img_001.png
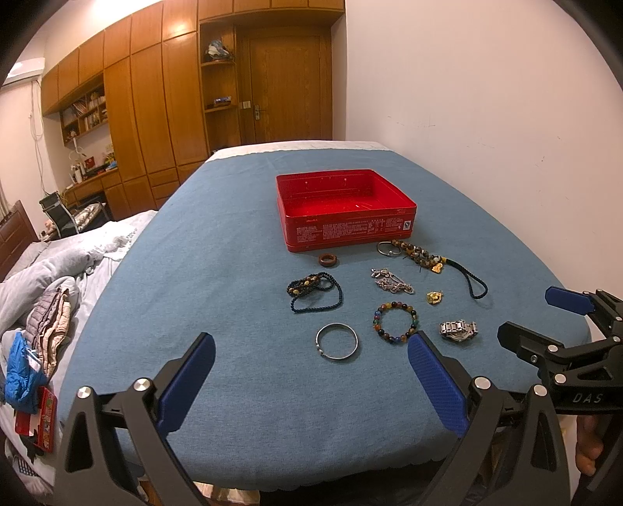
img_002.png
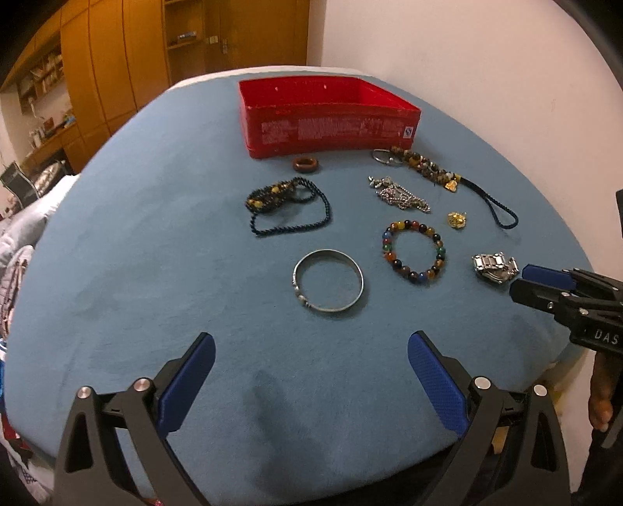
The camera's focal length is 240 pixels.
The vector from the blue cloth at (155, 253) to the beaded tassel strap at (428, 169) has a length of 31.9 cm.
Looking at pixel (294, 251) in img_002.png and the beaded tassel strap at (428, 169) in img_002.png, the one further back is the beaded tassel strap at (428, 169) in img_002.png.
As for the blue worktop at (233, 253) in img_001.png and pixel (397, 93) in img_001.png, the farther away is pixel (397, 93) in img_001.png.
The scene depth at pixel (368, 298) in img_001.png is 32.3 cm.
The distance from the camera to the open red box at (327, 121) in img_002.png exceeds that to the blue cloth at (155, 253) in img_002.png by 7.5 cm.
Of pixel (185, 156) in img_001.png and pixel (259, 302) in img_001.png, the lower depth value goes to pixel (259, 302) in img_001.png.
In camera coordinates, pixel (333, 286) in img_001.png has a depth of 34.4 cm.
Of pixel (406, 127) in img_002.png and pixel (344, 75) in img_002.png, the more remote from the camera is pixel (344, 75) in img_002.png.
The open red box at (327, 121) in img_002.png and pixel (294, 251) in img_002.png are 17.8 cm apart.
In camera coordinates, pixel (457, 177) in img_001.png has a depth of 75.2 cm.
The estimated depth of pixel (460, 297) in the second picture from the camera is 16.4 cm.
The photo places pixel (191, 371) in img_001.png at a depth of 8.2 cm.
